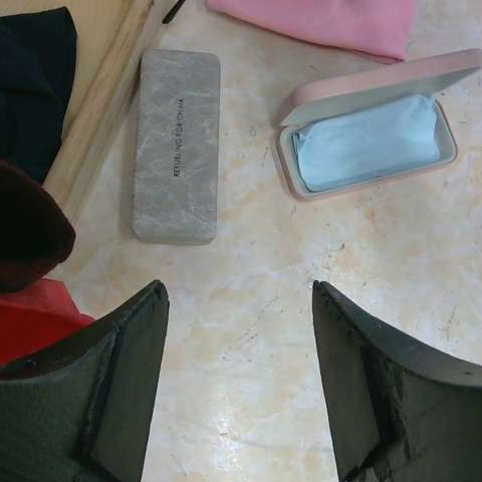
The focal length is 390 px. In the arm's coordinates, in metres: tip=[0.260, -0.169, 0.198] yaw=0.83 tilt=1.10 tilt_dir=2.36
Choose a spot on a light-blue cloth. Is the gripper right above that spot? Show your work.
Light-blue cloth: at (369, 141)
Spot straight below the gripper: (222, 314)
Gap right in the picture ≈ 0.131 m
Gap up in the picture ≈ 0.158 m
Picture right, in the arm's axes = (cos(yaw), sin(yaw)) = (cos(0.83), sin(0.83)) = (0.675, 0.738)
Picture up, in the arm's axes = (-sin(yaw), cos(yaw)) = (-0.738, 0.675)
Move = gap right × picture right + gap up × picture up = 0.131 × (0.675, 0.738) + 0.158 × (-0.738, 0.675) = (-0.028, 0.203) m
New position = tip + move = (0.260, -0.169) + (-0.028, 0.203) = (0.232, 0.034) m
Length of the move = √((-0.028)² + 0.203²) = 0.205 m
Lined up (within 0.02 m)? 0.205 ≥ 0.02, so no
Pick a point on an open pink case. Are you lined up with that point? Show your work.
Open pink case: at (444, 72)
Spot straight below the gripper: (222, 314)
Gap right in the picture ≈ 0.162 m
Gap up in the picture ≈ 0.178 m
Picture right, in the arm's axes = (cos(yaw), sin(yaw)) = (cos(0.83), sin(0.83)) = (0.675, 0.738)
Picture up, in the arm's axes = (-sin(yaw), cos(yaw)) = (-0.738, 0.675)
Move = gap right × picture right + gap up × picture up = 0.162 × (0.675, 0.738) + 0.178 × (-0.738, 0.675) = (-0.022, 0.240) m
New position = tip + move = (0.260, -0.169) + (-0.022, 0.240) = (0.238, 0.071) m
Length of the move = √((-0.022)² + 0.240²) = 0.241 m
Lined up (within 0.02 m)? 0.241 ≥ 0.02, so no
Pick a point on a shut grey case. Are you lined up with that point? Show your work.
Shut grey case: at (176, 147)
Spot straight below the gripper: (222, 314)
Gap right in the picture ≈ -0.041 m
Gap up in the picture ≈ 0.129 m
Picture right, in the arm's axes = (cos(yaw), sin(yaw)) = (cos(0.83), sin(0.83)) = (0.675, 0.738)
Picture up, in the arm's axes = (-sin(yaw), cos(yaw)) = (-0.738, 0.675)
Move = gap right × picture right + gap up × picture up = -0.041 × (0.675, 0.738) + 0.129 × (-0.738, 0.675) = (-0.123, 0.057) m
New position = tip + move = (0.260, -0.169) + (-0.123, 0.057) = (0.137, -0.112) m
Length of the move = √((-0.123)² + 0.057²) = 0.136 m
Lined up (within 0.02 m)? 0.136 ≥ 0.02, so no
